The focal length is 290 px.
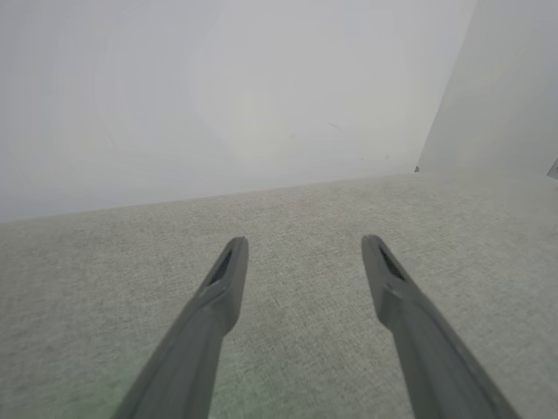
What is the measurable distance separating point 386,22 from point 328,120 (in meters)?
0.171

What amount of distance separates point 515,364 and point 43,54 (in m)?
0.416

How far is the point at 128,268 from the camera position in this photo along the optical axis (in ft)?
0.567

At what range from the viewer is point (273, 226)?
0.206 m

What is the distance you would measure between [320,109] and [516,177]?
27.6 centimetres

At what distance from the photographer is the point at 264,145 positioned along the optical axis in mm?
421

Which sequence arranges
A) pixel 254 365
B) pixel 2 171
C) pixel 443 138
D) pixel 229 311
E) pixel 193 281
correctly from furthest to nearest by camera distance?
pixel 443 138, pixel 2 171, pixel 193 281, pixel 254 365, pixel 229 311

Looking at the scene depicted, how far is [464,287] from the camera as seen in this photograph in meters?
0.157

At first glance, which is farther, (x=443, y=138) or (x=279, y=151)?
(x=443, y=138)

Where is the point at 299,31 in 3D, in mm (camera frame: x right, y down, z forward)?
(26, -231, 361)

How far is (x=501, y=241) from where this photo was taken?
19.3cm

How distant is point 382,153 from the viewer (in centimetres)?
54.7

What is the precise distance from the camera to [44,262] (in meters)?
0.178

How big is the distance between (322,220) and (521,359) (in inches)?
5.39

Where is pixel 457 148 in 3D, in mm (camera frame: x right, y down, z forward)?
(447, -153, 668)

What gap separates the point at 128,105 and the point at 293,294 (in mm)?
285

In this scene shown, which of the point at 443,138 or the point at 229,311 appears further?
the point at 443,138

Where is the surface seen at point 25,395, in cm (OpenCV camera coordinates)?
(-9.9, 7.2, 11.6)

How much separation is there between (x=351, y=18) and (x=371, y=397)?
1.452 ft

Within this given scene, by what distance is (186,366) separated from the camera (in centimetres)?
6.3

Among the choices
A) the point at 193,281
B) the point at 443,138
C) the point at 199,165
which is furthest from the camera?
the point at 443,138

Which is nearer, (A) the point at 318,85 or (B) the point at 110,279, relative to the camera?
(B) the point at 110,279

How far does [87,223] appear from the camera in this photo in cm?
21.2
